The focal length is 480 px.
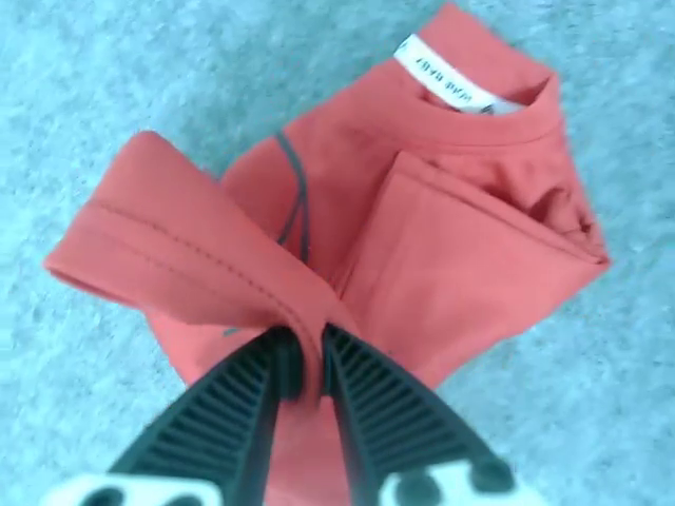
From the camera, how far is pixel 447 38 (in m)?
0.179

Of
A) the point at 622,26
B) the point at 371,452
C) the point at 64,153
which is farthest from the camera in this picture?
the point at 64,153

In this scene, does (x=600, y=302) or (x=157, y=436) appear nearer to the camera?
(x=157, y=436)

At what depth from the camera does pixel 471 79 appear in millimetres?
179

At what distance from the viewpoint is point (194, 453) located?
85 millimetres

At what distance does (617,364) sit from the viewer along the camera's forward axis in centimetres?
19.0

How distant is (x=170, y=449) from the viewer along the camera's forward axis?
0.085 meters

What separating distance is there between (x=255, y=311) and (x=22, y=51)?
18.6 centimetres

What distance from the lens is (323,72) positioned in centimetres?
20.5

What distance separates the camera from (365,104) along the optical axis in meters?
0.177

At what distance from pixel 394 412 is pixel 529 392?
0.123 m

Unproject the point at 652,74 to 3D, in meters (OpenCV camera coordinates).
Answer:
(0.110, -0.060, 0.164)

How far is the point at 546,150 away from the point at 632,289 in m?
0.064

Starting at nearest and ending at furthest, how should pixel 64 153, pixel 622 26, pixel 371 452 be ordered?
1. pixel 371 452
2. pixel 622 26
3. pixel 64 153

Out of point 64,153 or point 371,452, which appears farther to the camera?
point 64,153

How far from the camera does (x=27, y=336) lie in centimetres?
21.2

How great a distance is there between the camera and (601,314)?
0.608ft

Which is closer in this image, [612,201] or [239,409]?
[239,409]

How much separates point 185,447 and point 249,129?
15.4 centimetres

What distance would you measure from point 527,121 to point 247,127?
114 millimetres

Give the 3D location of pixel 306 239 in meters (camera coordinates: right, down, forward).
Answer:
(-0.008, -0.004, 0.184)

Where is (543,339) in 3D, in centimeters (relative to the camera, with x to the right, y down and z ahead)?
(8.4, 3.5, 18.9)

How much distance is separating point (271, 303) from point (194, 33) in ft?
0.470
